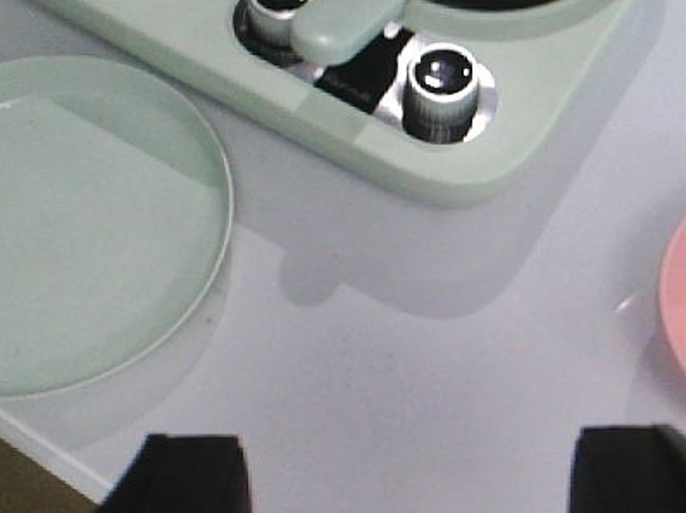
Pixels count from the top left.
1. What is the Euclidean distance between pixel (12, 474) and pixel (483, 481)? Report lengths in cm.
About 95.8 centimeters.
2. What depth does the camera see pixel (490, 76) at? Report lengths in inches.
About 15.3 inches.
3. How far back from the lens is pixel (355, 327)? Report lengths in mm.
About 406 millimeters.
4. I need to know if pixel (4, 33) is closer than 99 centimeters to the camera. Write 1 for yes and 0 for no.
1
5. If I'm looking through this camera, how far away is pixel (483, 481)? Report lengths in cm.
About 37.4 centimeters.
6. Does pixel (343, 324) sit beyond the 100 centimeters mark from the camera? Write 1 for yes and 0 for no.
0
